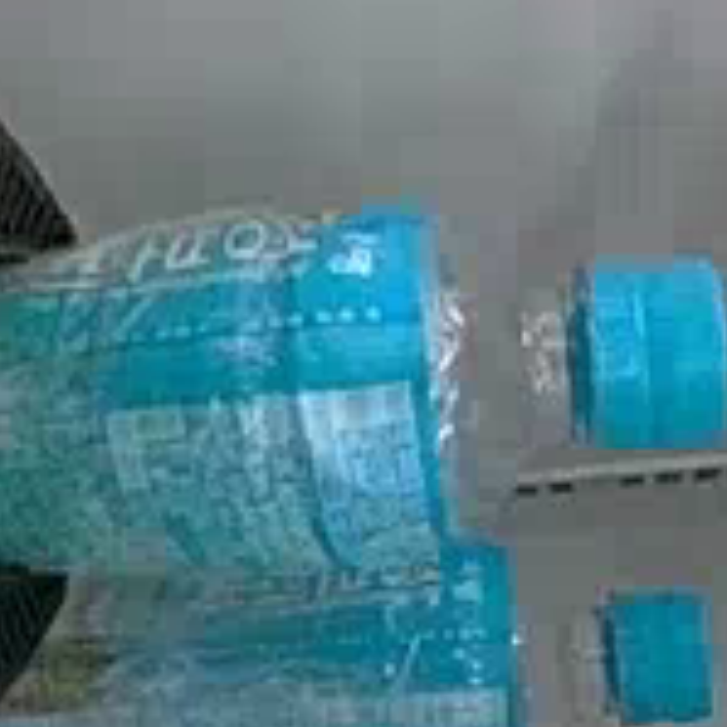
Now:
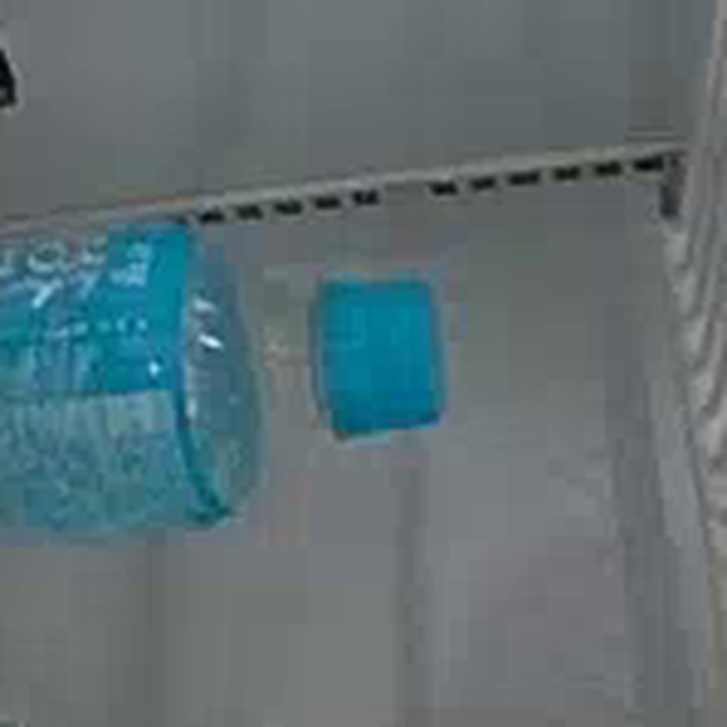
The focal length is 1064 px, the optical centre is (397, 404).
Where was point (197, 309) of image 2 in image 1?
[517, 618]
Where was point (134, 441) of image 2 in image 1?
out of view
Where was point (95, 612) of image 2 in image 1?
out of view
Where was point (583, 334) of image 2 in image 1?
out of view
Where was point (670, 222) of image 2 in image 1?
out of view
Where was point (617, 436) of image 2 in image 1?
out of view
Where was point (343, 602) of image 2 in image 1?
out of view
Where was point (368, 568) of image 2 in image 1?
out of view
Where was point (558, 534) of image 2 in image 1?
out of view
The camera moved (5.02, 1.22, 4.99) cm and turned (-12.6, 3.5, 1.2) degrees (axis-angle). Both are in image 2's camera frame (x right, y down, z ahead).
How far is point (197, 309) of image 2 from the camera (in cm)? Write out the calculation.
Match in image 1: (517, 618)
Lens distortion: small
Without the rotation = (517, 618) rotated by (12.6, -3.5, -1.2) degrees = (452, 379)
Parallax in x = 452 - 197 = 255 px
Pixels from centre = 452 - 397 = 55 px
Depth = (focal length * move right - pixels from centre * move ahead) / parallax = (1064 * 5.02 - 55 * 4.99) / 255 = (5341.28 - 274.45) / 255 = 5066.83 / 255 = 19.9 cm
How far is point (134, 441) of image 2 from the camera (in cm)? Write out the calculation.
Match in image 1: out of view, so can't triangulate
Depth by eye: about 19.3 cm
